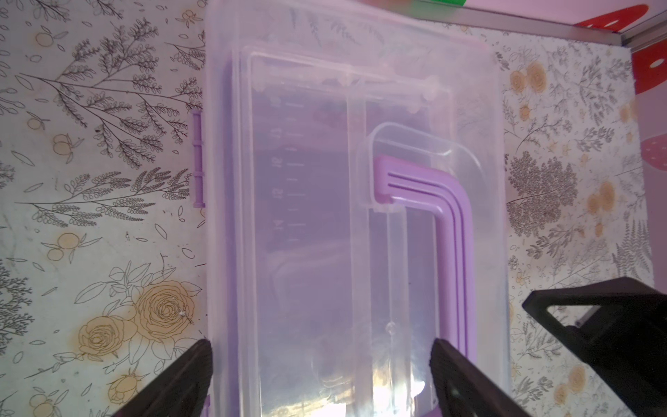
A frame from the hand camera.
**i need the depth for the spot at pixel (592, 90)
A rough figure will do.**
14 inches

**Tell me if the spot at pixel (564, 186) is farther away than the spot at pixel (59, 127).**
yes

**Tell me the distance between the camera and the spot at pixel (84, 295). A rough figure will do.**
7 inches

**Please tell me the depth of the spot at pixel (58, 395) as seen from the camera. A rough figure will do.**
6 inches

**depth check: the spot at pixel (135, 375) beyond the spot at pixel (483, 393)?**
yes

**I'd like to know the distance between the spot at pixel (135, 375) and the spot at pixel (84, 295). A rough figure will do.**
3 inches

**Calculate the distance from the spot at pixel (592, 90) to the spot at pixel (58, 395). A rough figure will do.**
28 inches

